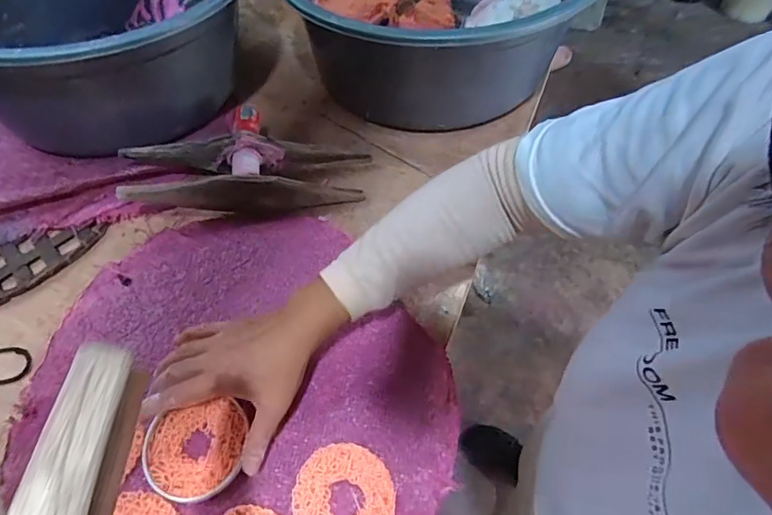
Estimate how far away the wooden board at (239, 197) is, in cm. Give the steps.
Edges: (116, 190), (365, 198)
Actual size ≈ 28.1 cm
Size in the image = √((365 - 116)² + (198 - 190)²) = 249 px
Focal length ≈ 480 px
Distance from the camera = focal length × actual size / size in the image = 480 × 28.1 / 249 = 54.2 cm
